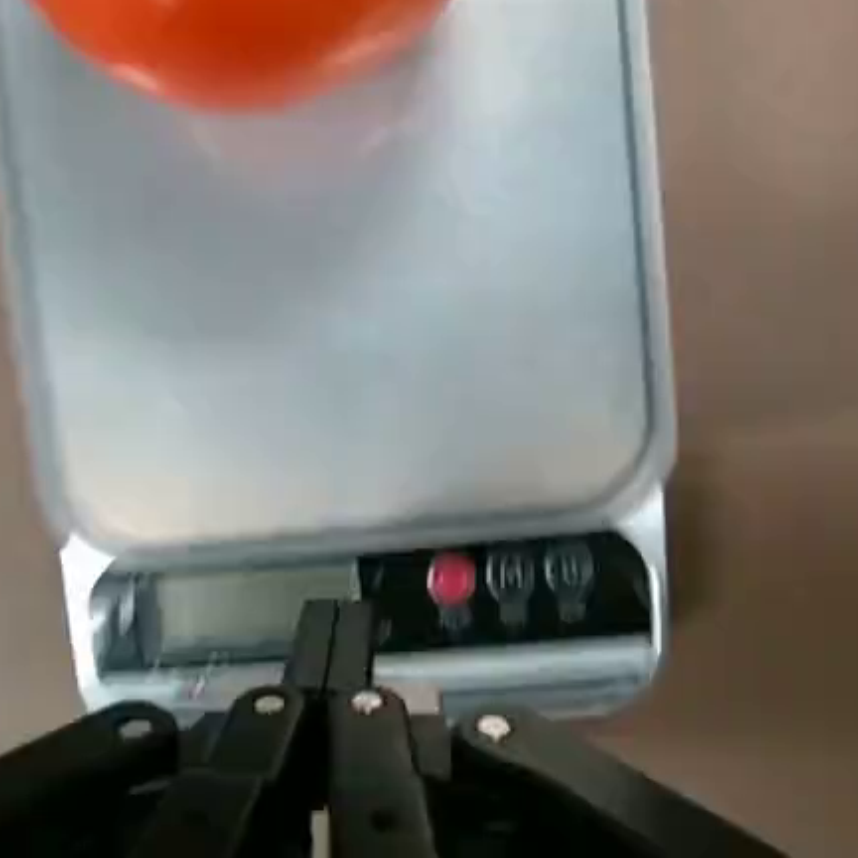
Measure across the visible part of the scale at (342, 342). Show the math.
Real size ≈ 14.3 cm
Edges: (15, 337), (663, 302)
Apparent size = √((663 − 15)² + (337 − 302)²) = 649 px
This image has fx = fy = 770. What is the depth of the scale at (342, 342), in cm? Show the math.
Depth = focal length × real size / apparent size = 770 × 14.3 / 649 = 17.0 cm
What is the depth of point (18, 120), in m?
0.164
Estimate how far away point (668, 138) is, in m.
0.198
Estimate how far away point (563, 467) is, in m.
0.172
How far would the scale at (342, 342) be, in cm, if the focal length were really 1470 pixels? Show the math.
Depth = focal length × real size / apparent size = 1470 × 14.3 / 649 = 32.4 cm
